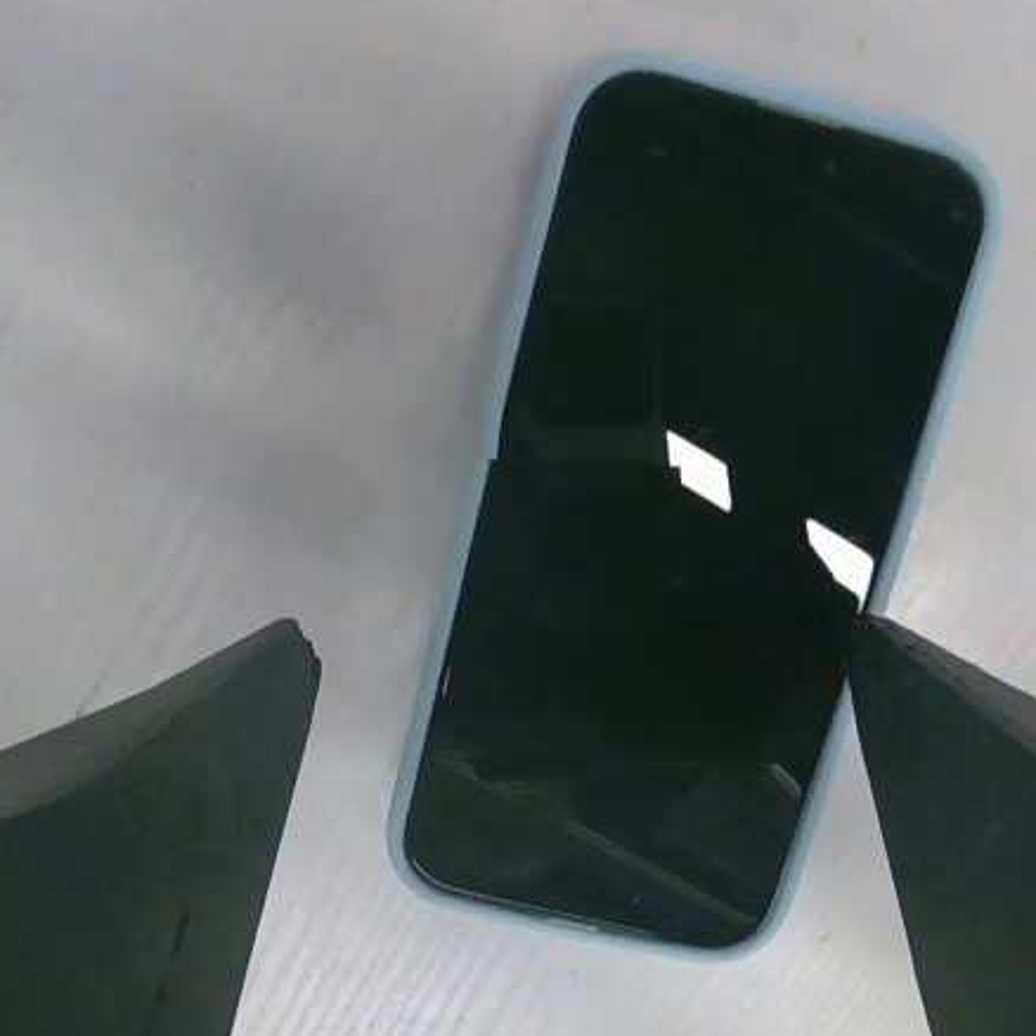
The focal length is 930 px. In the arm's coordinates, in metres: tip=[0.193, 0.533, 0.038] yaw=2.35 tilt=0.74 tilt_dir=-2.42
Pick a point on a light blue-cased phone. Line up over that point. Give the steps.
Light blue-cased phone: pixel (793, 102)
Where the gripper would land: (577, 614)
Gap right in the picture ≈ 0.038 m
Gap up in the picture ≈ 0.088 m
Picture right, in the arm's axes = (cos(yaw), sin(yaw)) = (cos(2.35), sin(2.35)) = (-0.703, 0.711)
Picture up, in the arm's axes = (-sin(yaw), cos(yaw)) = (-0.711, -0.703)
Move = gap right × picture right + gap up × picture up = 0.038 × (-0.703, 0.711) + 0.088 × (-0.711, -0.703) = (-0.089, -0.035) m
Goal = tip + move = (0.193, 0.533) + (-0.089, -0.035) = (0.104, 0.498) m
Distance to move = √((-0.089)² + (-0.035)²) = 0.096 m
Lined up to begin with (within 0.02 m)? 0.096 ≥ 0.02, so no
